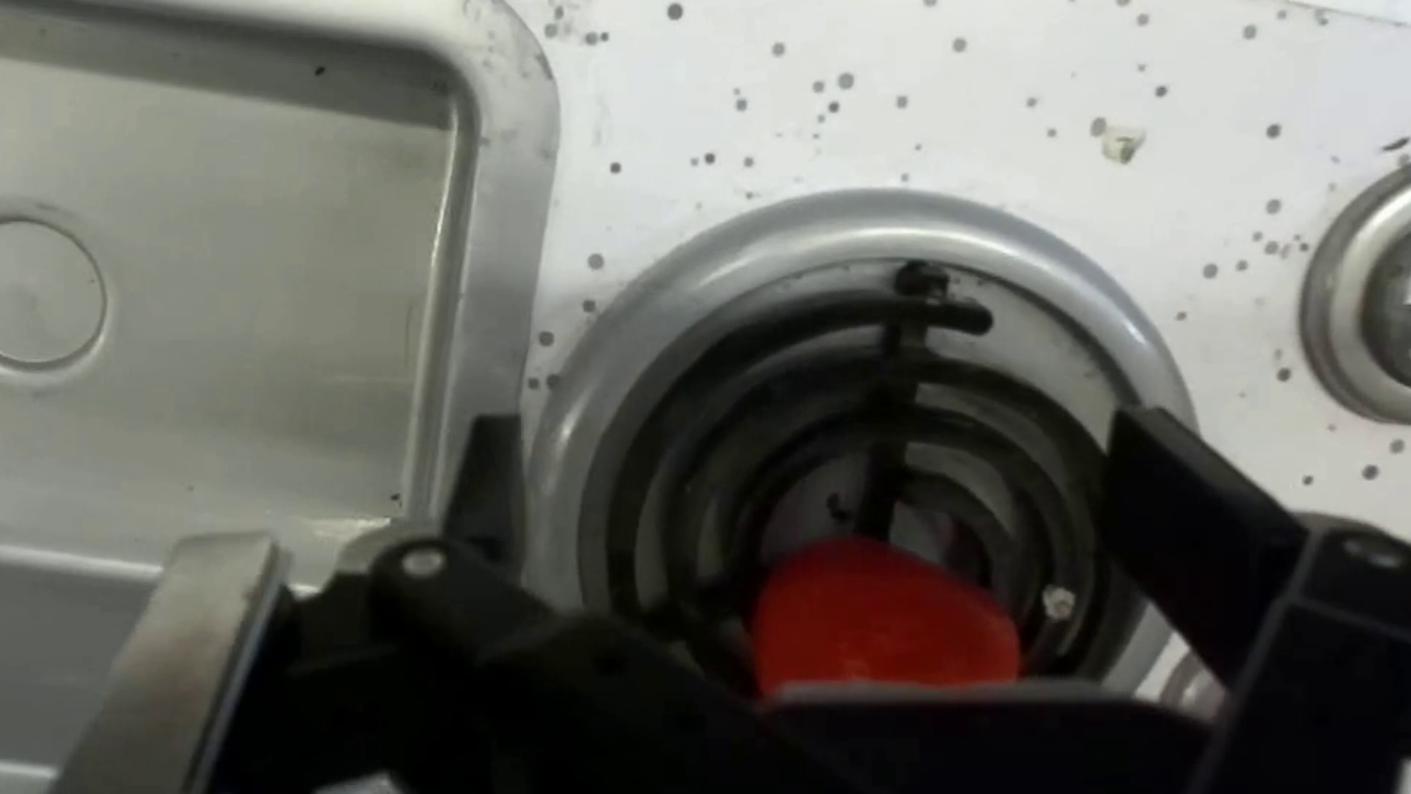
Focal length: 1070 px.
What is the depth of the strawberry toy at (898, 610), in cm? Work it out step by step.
Real size ≈ 4.5 cm
Endpoints: (750, 619), (1000, 605)
Size in the image = √((1000 − 750)² + (619 − 605)²) = 250 px
Depth = focal length × real size / size in the image = 1070 × 4.5 / 250 = 19.3 cm
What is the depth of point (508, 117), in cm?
19.5
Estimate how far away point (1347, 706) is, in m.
0.082
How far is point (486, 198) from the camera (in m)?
0.198
